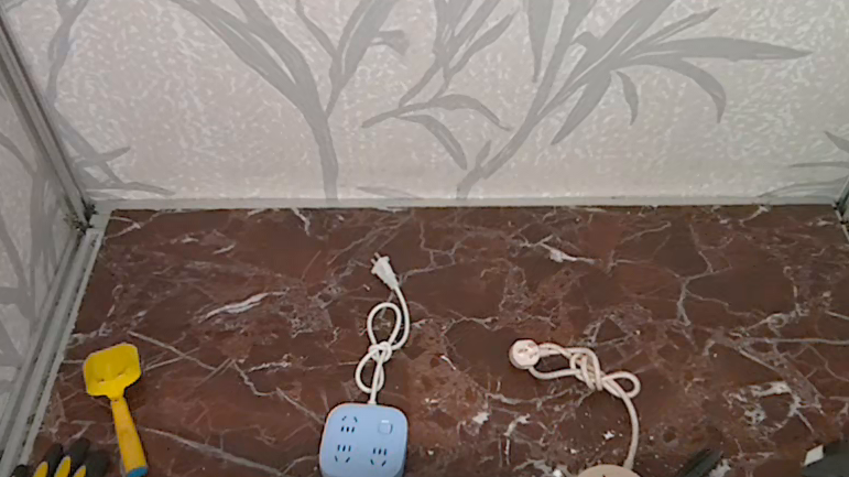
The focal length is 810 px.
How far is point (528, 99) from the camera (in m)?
1.149
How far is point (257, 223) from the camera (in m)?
1.227
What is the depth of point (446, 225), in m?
1.228
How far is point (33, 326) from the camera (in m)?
1.153
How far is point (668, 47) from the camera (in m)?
1.083
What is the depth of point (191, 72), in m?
1.098
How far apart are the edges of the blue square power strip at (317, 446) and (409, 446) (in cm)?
10.8
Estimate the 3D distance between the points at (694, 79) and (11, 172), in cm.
94.6
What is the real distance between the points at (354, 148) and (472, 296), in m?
0.288
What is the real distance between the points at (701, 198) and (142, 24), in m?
0.850
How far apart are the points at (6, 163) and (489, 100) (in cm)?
66.2
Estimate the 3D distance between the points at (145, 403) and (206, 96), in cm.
42.9
